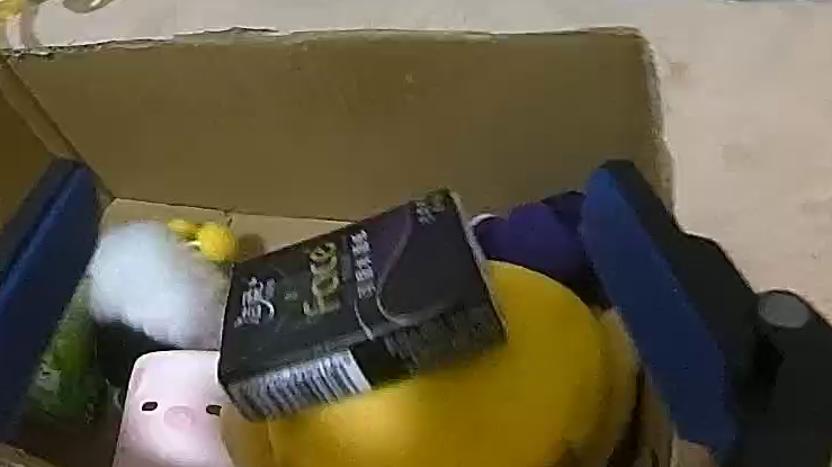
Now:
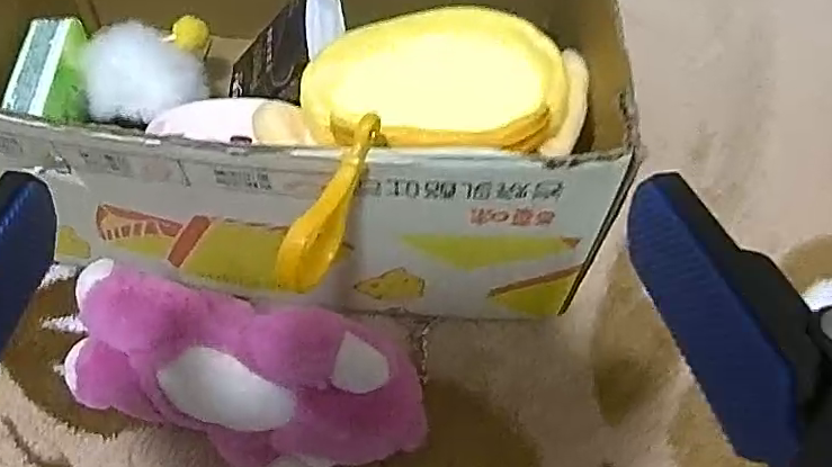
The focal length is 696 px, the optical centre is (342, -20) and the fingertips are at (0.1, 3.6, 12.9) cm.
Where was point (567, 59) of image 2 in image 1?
[608, 329]
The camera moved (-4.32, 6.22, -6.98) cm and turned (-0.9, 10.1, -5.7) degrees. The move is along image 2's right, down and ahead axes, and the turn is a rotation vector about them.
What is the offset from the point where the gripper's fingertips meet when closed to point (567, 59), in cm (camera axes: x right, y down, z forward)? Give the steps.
Same point in image 1: (608, 329)
Lens distortion: too large to triangulate
Depth ≈ 22.6 cm
Right of the camera ≈ 7.6 cm
Down from the camera ≈ 2.7 cm
Offset = (right, down, depth) - fingertips = (7.6, 2.7, 22.6) - (0.1, 3.6, 12.9) = (7.5, -0.9, 9.7) cm
Between the fingers? no
